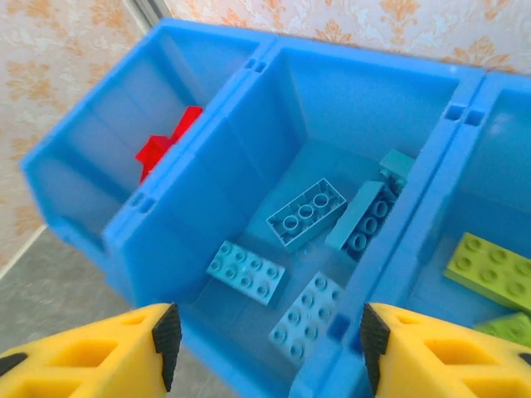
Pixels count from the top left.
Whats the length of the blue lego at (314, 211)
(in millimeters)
It comes to about 64 millimetres.
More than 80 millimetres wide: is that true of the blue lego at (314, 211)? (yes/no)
No.
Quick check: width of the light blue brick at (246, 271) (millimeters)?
Something like 31 millimetres.
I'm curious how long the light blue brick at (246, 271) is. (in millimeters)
I'd say 65 millimetres.
